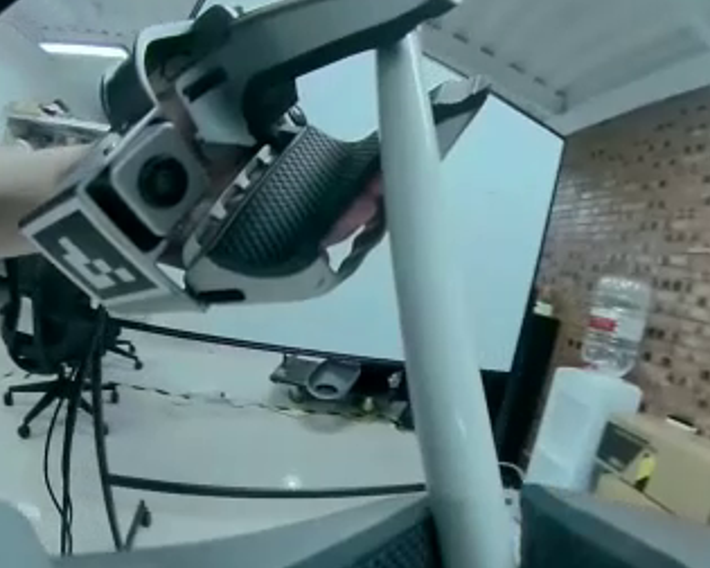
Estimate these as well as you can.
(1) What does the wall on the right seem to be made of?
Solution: Brick
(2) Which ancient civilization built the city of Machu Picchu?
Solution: The Inca
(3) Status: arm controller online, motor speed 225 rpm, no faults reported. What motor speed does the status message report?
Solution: The status message reports a motor speed of 225 rpm.
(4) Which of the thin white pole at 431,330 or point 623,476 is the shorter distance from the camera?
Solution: The thin white pole at 431,330
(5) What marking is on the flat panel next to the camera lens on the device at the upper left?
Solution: A black and white square-block marker
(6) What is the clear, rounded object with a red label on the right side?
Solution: A large water bottle
